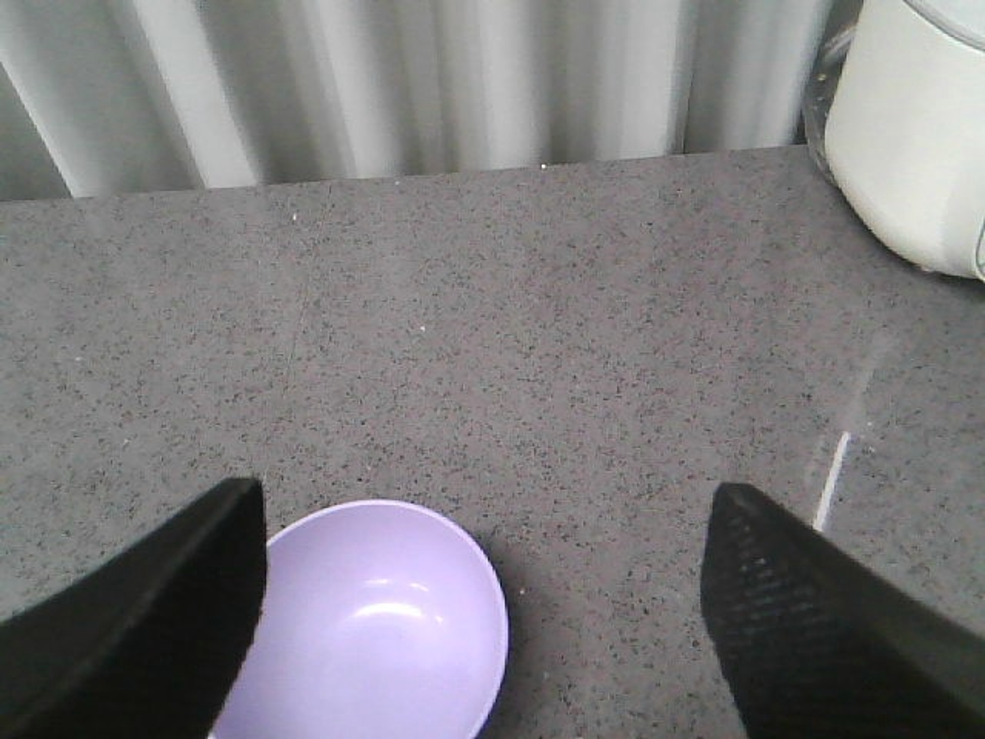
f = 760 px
claw alignment to the bowl at column 380, row 639: Left: 53 mm, down: 201 mm.
the bowl at column 380, row 639 forward separation from fingertips along the gripper's pointing direction: 200 mm.
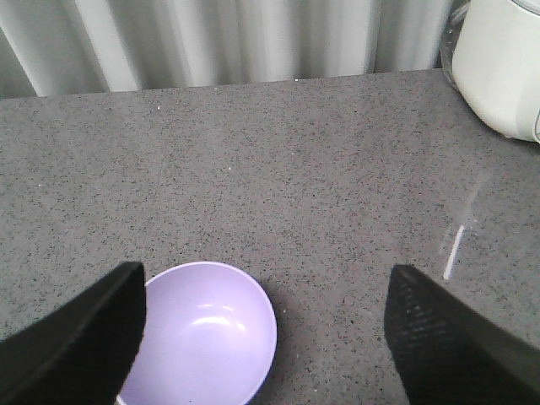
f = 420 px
claw alignment to the bowl at column 207, row 350: Left: 54 mm, down: 197 mm.
the bowl at column 207, row 350 forward separation from fingertips along the gripper's pointing direction: 197 mm.
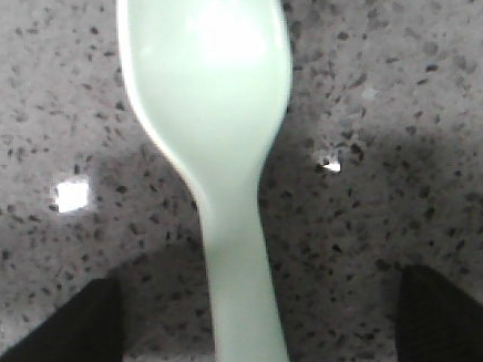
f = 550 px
claw alignment to the short pale mint-green plastic spoon at column 204, row 41: Left: 11 mm, up: 56 mm.
the short pale mint-green plastic spoon at column 204, row 41 forward separation from fingertips along the gripper's pointing direction: 11 mm.
